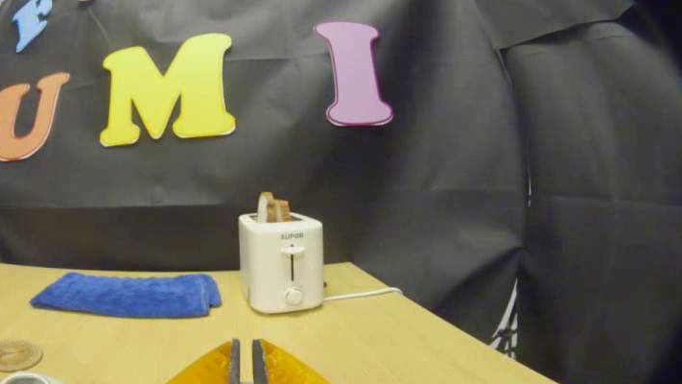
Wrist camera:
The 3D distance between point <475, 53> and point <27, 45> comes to 1.37 m.
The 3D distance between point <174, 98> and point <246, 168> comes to 0.28 m.
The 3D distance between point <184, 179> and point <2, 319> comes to 0.54 m.
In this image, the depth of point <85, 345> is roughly 0.28 m.
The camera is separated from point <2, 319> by 0.25 m.
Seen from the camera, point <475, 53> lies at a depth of 0.77 m.
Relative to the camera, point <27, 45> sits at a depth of 0.54 m.
